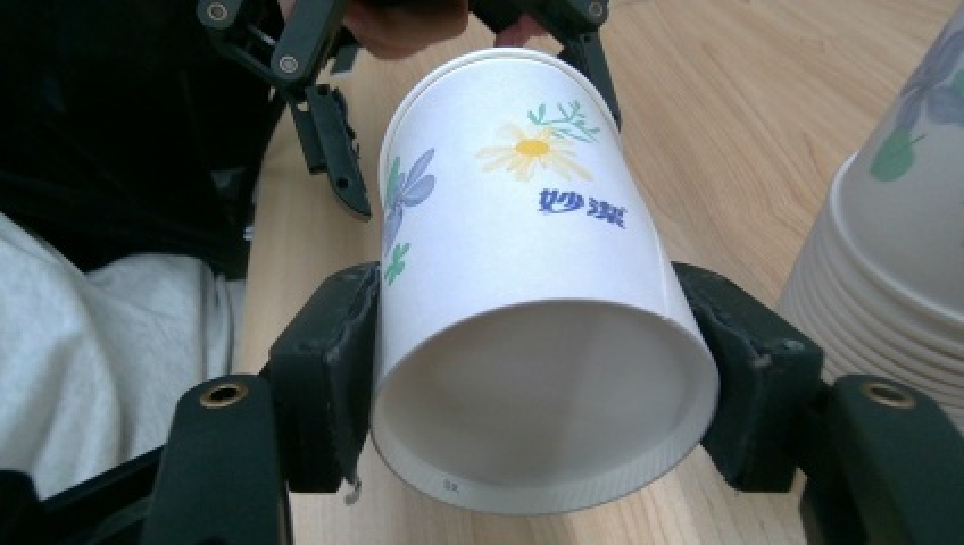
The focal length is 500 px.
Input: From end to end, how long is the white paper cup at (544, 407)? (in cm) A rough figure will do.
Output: 9 cm, roughly.
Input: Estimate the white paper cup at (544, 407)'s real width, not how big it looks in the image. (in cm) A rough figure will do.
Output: Something like 5 cm.
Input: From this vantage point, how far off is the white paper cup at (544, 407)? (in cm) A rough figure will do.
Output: Roughly 8 cm from the viewpoint.
